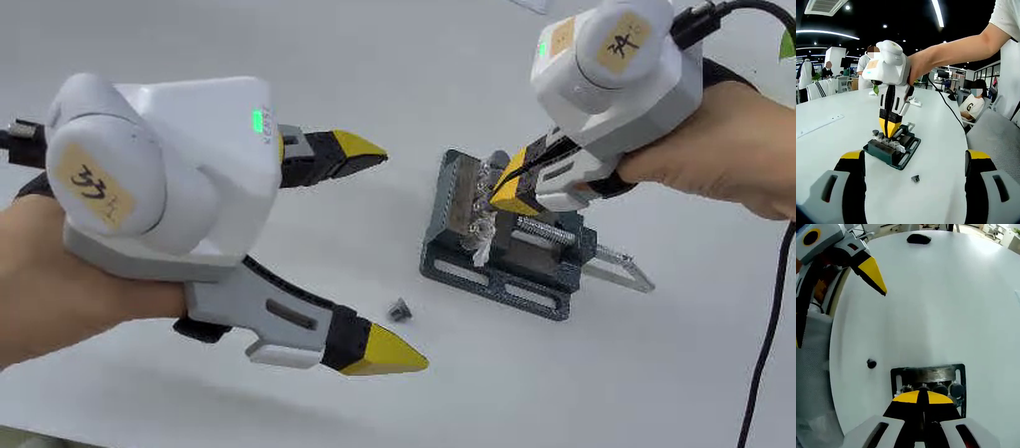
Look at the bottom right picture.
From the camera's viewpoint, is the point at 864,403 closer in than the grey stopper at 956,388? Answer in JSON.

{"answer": false}

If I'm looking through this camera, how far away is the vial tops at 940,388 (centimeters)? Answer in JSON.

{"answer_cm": 11.8}

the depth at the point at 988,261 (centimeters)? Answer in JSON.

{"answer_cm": 24.3}

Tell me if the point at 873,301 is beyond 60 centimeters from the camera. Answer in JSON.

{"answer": false}

